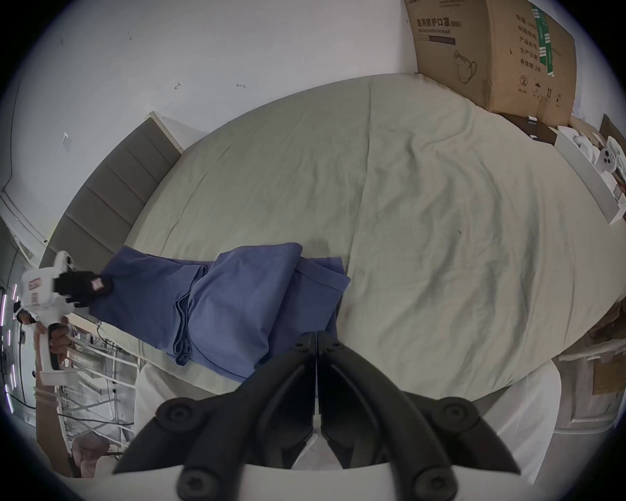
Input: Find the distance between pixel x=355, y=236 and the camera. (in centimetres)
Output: Depth: 24.5 cm.
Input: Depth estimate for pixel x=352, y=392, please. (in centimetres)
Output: It's roughly 5.9 cm from the lens.
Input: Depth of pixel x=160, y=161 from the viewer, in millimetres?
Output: Around 847 mm.
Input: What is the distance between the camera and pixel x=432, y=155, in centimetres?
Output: Depth: 28.0 cm.
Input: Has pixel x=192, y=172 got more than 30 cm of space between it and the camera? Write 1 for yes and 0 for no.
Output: 1
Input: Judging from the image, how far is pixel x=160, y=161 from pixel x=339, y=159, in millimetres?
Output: Around 1132 mm, point to point.
